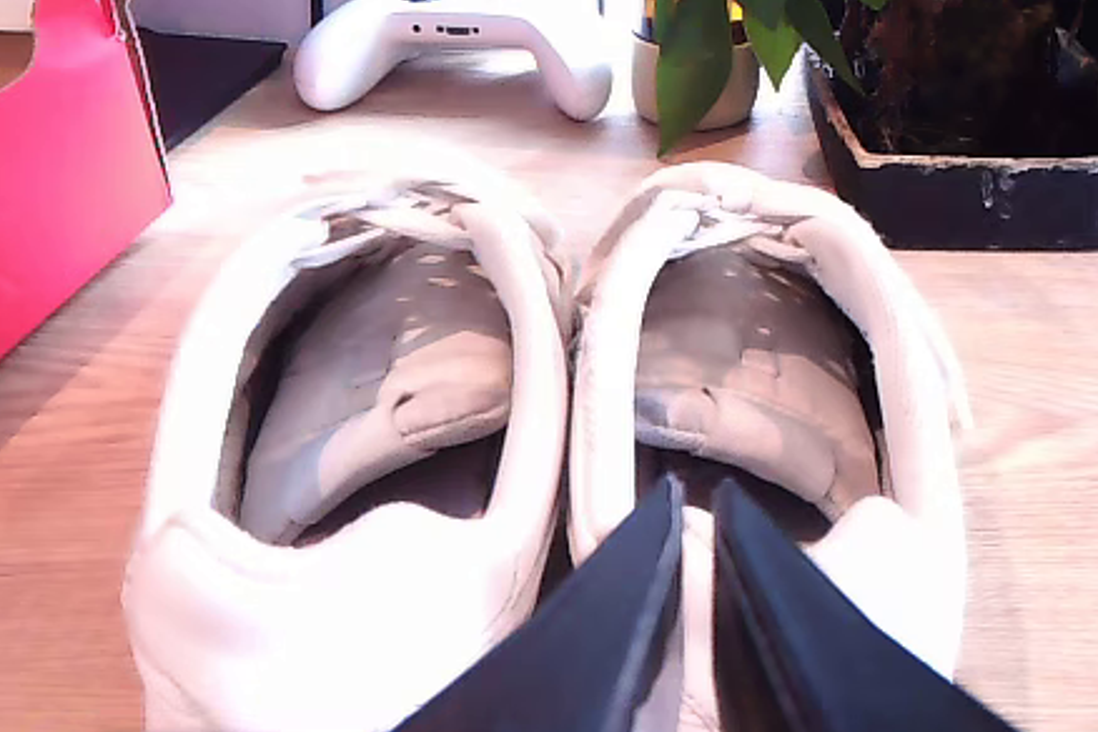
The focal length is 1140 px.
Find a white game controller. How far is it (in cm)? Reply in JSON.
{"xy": [407, 18], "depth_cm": 56.4}
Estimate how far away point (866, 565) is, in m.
0.208
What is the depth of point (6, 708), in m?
0.264
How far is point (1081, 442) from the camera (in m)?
0.352
